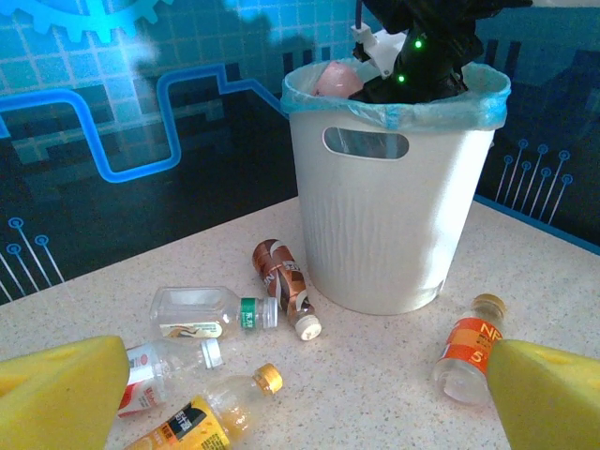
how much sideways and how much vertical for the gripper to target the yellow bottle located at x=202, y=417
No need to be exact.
96 mm to the left, 244 mm down.
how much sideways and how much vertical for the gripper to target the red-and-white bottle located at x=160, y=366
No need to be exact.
158 mm to the left, 246 mm down.
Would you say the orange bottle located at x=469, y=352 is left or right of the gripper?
Right.
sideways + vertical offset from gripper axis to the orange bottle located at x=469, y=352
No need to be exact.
174 mm to the right, 223 mm down.
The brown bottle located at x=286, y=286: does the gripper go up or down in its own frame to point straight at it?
Down.
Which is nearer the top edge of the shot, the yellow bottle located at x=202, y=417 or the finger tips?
The finger tips.
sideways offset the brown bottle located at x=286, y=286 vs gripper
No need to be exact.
27 mm to the left.
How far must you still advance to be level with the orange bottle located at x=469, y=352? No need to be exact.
216 mm.
